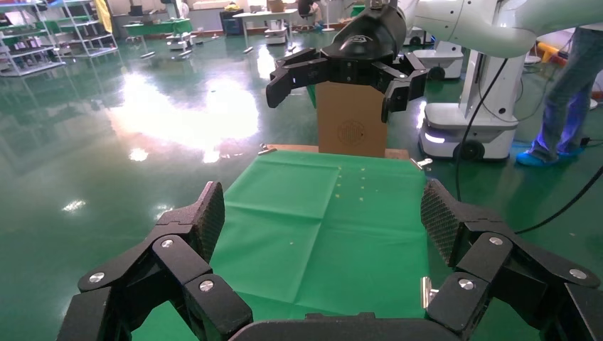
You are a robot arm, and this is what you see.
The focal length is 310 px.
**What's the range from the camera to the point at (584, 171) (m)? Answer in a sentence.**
From where the picture was taken, the point at (584, 171) is about 2.05 m away.

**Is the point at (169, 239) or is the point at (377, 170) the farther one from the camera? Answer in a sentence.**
As for the point at (169, 239) and the point at (377, 170), the farther away is the point at (377, 170).

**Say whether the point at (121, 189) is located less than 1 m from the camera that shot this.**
Nope.

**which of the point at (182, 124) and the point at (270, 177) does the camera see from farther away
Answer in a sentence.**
Of the point at (182, 124) and the point at (270, 177), the one with the larger depth is the point at (182, 124).

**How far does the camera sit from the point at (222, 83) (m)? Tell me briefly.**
The point at (222, 83) sits 3.96 m from the camera.

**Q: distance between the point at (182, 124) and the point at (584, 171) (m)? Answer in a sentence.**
Going straight from the point at (182, 124) to the point at (584, 171) covers 3.21 m.

